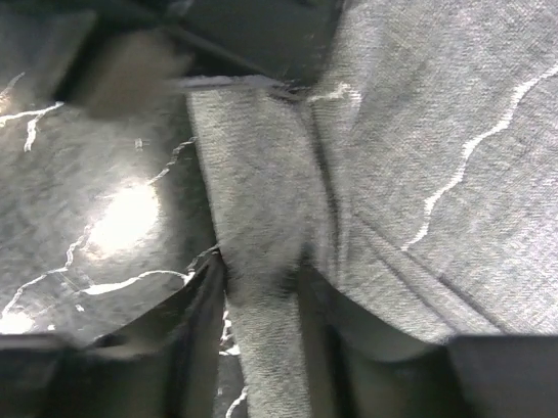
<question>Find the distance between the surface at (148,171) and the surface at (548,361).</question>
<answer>12.4cm.</answer>
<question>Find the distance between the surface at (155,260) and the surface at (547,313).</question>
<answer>17.5cm.</answer>
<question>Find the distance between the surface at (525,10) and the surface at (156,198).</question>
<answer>13.8cm.</answer>
